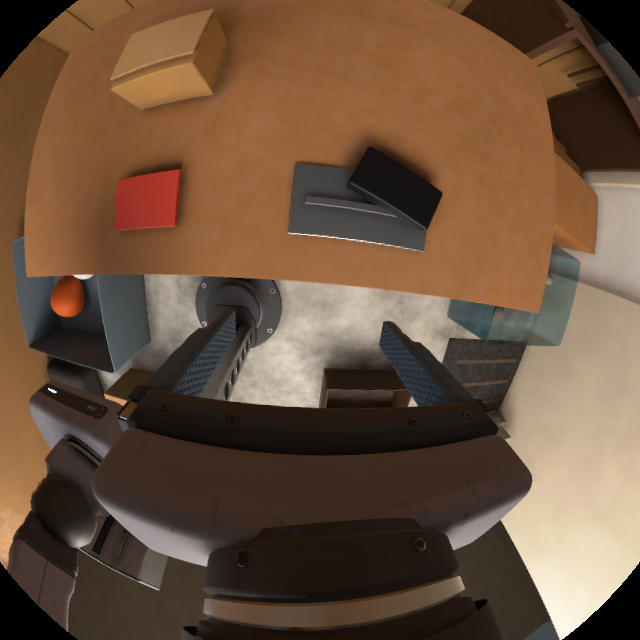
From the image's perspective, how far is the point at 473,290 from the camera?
0.464 m

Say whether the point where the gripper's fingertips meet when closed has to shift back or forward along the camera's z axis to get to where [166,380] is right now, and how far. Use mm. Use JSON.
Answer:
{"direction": "back", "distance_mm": 116}

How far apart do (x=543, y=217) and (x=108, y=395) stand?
2113mm

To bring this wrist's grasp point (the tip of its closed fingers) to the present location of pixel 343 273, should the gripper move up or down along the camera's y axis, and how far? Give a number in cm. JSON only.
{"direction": "up", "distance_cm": 9.2}

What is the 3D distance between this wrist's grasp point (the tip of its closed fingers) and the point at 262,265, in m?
0.255

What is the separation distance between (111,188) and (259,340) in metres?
1.037

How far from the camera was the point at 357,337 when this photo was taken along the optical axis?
1364 millimetres

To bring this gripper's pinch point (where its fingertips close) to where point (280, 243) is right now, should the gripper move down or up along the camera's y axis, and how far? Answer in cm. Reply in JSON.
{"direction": "up", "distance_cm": 14.3}

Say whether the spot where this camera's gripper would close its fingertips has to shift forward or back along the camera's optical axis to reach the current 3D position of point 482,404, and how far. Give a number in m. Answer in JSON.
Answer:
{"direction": "back", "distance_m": 0.114}

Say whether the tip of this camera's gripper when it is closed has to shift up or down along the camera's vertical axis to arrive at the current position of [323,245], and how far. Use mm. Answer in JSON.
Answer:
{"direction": "up", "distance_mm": 140}

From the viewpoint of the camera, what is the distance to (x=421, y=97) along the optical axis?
1.036 feet

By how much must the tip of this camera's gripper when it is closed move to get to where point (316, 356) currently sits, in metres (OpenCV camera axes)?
(-0.011, 0.203, 1.178)

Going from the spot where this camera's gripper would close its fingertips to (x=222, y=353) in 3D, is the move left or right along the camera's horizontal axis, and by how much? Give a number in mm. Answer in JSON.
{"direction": "left", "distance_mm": 61}

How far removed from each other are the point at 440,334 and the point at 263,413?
1543 millimetres

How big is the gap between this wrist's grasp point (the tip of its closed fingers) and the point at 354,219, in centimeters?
27.4

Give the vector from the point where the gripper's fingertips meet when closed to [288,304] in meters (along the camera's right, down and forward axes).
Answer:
(-0.158, -0.089, 1.064)

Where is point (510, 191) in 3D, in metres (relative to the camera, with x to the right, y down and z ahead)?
(0.450, -0.303, 0.388)

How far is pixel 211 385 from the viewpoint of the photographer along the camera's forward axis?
0.650 meters

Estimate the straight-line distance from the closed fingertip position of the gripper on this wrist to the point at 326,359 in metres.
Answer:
1.211

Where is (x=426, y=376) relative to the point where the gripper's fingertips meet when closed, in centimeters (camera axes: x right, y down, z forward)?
(7.0, 2.5, -8.0)
